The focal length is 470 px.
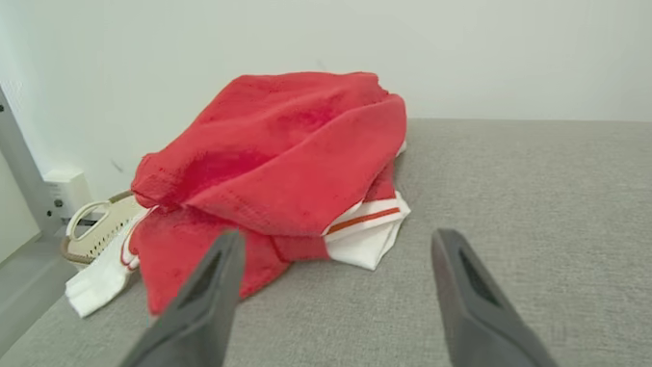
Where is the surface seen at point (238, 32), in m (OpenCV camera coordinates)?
(-0.129, -0.220, 0.706)

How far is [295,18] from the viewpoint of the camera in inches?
26.54

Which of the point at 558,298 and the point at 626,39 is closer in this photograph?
the point at 558,298

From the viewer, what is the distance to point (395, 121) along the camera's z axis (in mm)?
364

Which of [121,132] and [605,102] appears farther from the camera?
[121,132]

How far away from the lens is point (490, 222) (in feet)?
0.982

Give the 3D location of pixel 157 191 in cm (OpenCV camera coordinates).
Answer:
(-9.6, 0.4, 26.5)

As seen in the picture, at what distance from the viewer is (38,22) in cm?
79.9

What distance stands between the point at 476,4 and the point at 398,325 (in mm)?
494

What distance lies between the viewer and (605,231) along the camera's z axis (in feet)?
0.906

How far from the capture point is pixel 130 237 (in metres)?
0.296

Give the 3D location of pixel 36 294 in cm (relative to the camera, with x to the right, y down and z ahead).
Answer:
(-53.6, 20.3, 83.6)

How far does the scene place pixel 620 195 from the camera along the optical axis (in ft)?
1.012

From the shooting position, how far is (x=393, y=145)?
0.325 meters

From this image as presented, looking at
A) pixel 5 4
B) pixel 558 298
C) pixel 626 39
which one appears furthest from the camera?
pixel 5 4

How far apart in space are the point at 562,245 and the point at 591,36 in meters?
0.417

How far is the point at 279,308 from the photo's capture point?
258mm

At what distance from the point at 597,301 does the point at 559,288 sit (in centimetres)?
1.9

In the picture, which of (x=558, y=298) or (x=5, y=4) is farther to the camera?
(x=5, y=4)

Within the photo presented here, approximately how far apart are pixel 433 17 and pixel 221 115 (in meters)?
0.424

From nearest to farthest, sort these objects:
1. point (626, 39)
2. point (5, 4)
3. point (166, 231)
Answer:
point (166, 231)
point (626, 39)
point (5, 4)

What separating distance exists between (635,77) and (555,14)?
0.415 feet

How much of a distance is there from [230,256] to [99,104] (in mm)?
836
